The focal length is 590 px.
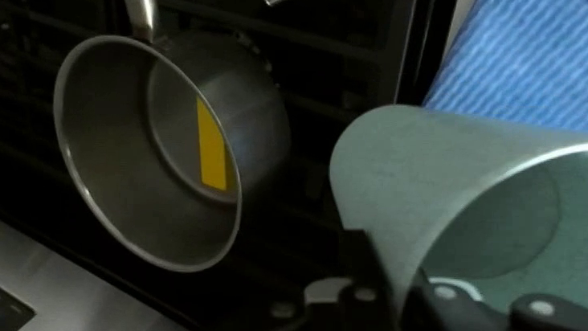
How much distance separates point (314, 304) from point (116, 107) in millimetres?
467

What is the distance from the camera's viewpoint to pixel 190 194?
1.881 feet

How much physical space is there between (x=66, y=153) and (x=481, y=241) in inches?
16.29

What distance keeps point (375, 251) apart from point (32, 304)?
0.540 m

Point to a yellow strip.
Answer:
[212,149]

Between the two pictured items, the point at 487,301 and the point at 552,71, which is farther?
the point at 552,71

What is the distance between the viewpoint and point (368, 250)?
15.2 cm

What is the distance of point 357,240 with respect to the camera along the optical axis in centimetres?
15.8

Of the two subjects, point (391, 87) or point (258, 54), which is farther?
point (258, 54)

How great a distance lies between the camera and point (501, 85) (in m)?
0.421

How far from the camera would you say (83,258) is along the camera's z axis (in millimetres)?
646

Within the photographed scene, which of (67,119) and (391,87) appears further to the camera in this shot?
(67,119)

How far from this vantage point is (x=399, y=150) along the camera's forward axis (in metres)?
0.181

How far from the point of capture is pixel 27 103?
0.722m

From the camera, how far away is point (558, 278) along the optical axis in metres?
0.200

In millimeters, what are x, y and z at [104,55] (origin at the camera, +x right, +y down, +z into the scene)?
(-155, -90, 479)

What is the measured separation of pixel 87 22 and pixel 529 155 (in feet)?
1.765

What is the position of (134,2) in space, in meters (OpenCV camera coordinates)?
(-0.112, -0.114, 0.415)
